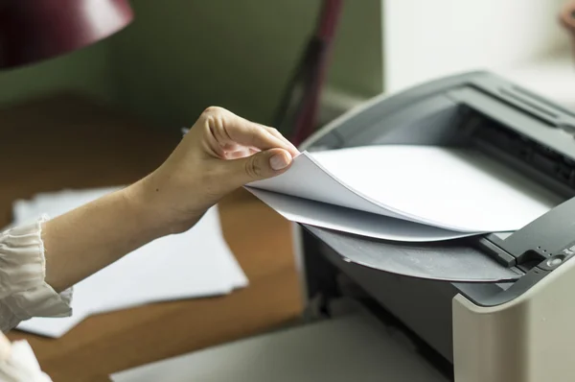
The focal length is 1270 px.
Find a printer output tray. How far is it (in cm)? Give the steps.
Pixel: (418, 257)
Endpoints: (305, 228), (523, 274)
Span in pixels = √((523 − 305)² + (274 − 228)²) = 223 px
Real span ≈ 18.0 cm
Depth = focal length × real span / span in pixels = 1270 × 18.0 / 223 = 102.5 cm
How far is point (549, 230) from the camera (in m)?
1.04
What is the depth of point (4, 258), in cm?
111.6
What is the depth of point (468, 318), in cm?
99.3
